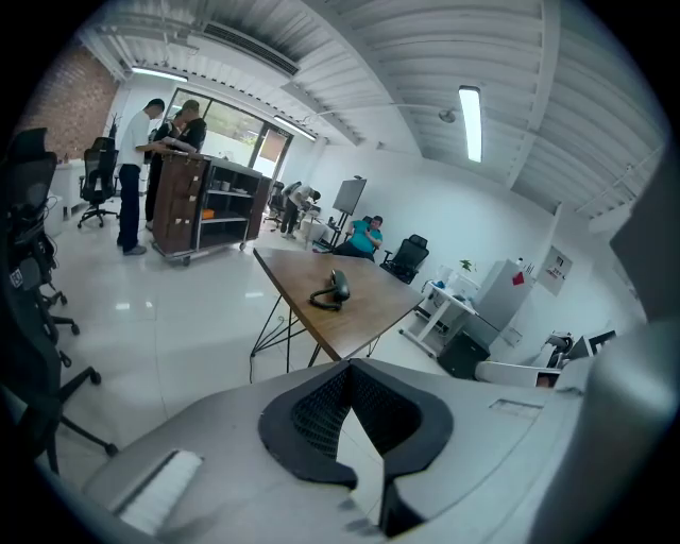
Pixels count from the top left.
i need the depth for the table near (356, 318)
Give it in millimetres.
about 493 mm

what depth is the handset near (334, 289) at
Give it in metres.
about 0.513 m

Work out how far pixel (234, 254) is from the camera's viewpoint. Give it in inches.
about 69.2 in

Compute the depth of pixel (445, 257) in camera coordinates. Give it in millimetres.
about 2237 mm

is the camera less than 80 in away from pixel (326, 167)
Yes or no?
no

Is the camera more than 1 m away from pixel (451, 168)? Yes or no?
yes

